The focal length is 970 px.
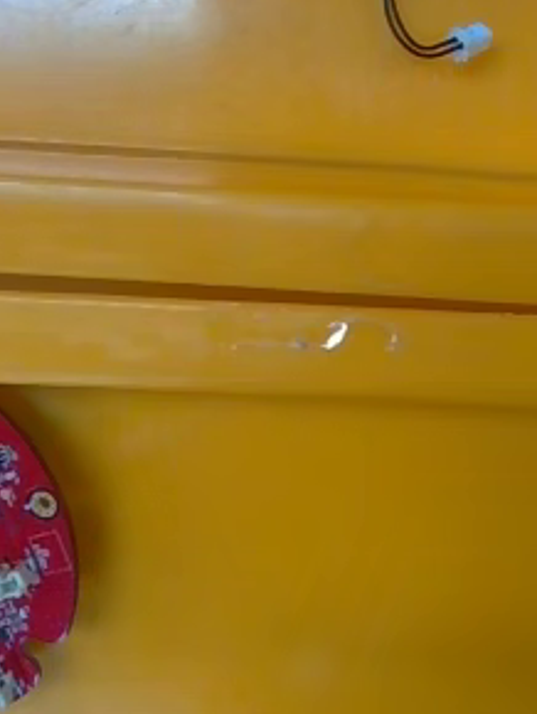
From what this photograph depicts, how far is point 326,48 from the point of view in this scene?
8.35 inches

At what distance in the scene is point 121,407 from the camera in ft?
0.75

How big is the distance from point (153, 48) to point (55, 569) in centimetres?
11.6

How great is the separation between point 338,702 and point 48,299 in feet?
0.45

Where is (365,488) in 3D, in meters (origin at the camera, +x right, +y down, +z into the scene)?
(0.023, 0.032, 0.228)

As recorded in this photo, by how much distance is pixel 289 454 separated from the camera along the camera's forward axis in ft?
0.75

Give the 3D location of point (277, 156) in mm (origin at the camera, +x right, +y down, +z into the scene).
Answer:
(2, -42, 216)

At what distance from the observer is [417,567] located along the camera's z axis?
0.758 ft

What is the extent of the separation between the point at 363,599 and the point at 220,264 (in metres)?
0.11

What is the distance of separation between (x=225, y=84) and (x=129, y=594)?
120mm

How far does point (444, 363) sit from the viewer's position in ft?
0.52

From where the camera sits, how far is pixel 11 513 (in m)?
0.22

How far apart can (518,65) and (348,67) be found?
1.41 inches

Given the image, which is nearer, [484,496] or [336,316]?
[336,316]

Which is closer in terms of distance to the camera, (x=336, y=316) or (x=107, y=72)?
(x=336, y=316)

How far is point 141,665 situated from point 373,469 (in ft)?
0.26

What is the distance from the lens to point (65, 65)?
0.710 ft

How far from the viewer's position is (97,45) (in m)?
0.21

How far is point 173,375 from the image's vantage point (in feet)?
0.53

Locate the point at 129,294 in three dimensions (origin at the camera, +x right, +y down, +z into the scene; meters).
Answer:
(-0.022, -0.009, 0.160)

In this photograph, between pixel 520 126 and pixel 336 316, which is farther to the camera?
pixel 520 126
